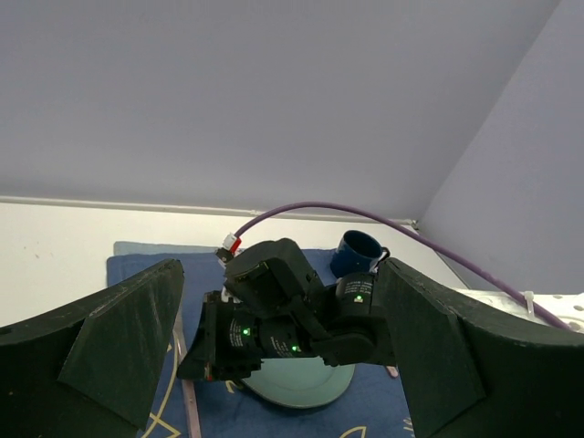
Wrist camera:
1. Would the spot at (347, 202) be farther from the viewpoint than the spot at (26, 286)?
yes
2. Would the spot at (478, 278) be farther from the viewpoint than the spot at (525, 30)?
yes
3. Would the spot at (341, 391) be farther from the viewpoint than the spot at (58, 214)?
no
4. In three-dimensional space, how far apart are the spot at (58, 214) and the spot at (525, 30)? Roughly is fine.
105 centimeters
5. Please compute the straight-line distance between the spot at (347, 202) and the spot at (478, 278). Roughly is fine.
41 centimeters
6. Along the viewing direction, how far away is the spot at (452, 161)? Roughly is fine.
100 centimeters
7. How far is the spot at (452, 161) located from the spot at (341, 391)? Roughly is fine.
74 centimeters
